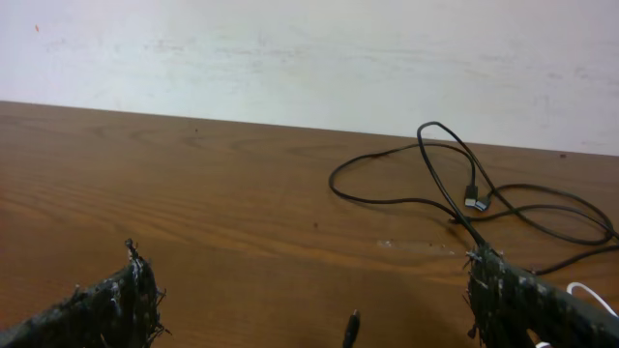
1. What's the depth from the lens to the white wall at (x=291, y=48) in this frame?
roughly 0.563 metres
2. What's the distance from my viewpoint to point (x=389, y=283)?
roughly 0.304 metres
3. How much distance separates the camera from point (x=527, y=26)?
roughly 0.488 metres
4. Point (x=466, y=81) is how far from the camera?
roughly 0.541 metres
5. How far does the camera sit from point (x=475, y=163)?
roughly 0.513 metres
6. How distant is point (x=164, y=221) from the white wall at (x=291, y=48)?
roughly 0.367 metres
